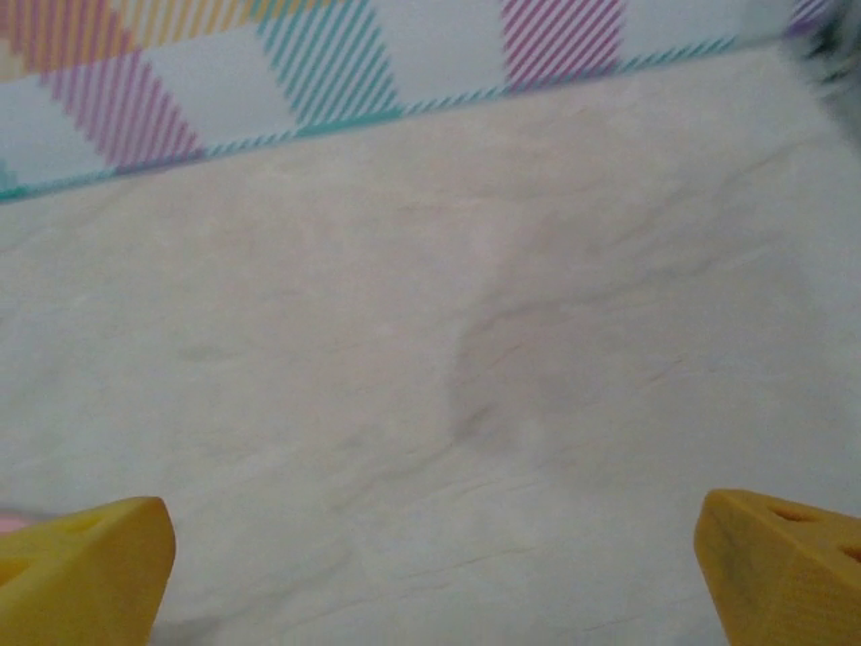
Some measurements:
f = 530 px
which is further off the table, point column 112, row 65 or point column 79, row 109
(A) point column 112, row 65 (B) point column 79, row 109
(A) point column 112, row 65
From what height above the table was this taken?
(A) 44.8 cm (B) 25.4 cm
(B) 25.4 cm
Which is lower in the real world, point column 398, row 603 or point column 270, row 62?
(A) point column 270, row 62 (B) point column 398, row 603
(B) point column 398, row 603
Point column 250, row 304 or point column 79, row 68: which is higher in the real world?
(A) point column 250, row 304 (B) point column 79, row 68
(B) point column 79, row 68
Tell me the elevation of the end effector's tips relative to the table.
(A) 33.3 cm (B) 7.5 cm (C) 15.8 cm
(C) 15.8 cm
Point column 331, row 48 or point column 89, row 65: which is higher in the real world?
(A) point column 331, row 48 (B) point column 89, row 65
(B) point column 89, row 65
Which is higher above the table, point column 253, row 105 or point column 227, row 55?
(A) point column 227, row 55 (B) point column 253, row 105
(A) point column 227, row 55
